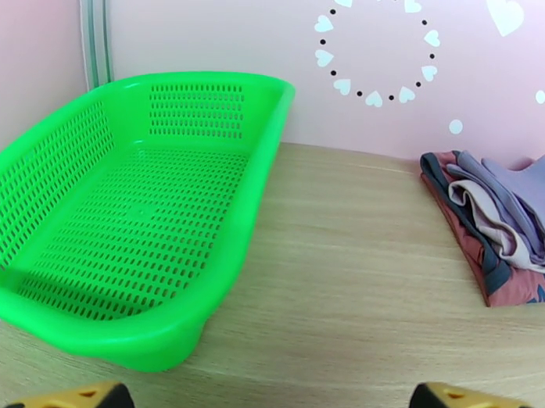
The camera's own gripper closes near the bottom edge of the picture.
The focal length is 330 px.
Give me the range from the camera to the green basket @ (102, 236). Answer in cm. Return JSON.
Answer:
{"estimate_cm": 27.6}
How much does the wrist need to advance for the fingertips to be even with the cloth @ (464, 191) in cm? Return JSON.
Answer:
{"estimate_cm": 24.5}
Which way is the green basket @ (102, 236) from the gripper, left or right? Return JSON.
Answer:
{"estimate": "left"}
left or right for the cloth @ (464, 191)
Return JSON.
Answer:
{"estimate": "right"}
